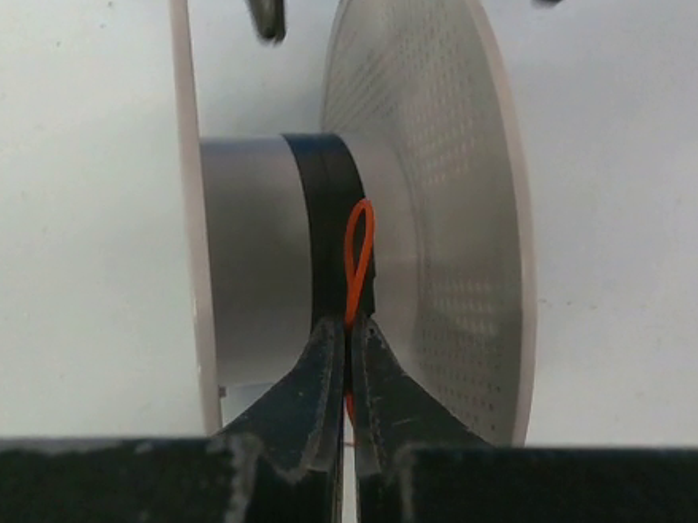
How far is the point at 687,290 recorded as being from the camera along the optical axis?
361mm

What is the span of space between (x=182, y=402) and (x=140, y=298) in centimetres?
5.3

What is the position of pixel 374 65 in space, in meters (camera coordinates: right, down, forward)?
(0.008, -0.064, 0.204)

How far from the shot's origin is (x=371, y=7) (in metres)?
0.204

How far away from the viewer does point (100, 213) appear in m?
0.296

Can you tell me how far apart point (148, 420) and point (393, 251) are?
16.7 centimetres

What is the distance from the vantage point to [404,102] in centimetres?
17.9

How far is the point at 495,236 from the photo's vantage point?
5.24 inches

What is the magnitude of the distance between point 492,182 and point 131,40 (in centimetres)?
24.9

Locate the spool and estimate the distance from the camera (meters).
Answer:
(434, 178), 0.162 meters

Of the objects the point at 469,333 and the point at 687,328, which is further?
the point at 687,328

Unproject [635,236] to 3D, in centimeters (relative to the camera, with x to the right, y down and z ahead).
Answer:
(16.7, -1.5, 35.9)

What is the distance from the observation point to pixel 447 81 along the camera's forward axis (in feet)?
0.495

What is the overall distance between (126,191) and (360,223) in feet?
0.552

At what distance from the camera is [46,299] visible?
0.932 feet

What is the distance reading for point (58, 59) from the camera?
305 mm

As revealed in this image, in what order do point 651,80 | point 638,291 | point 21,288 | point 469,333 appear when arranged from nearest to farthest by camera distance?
point 469,333, point 21,288, point 638,291, point 651,80

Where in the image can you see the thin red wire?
(360, 207)

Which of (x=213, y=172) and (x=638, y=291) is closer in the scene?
(x=213, y=172)
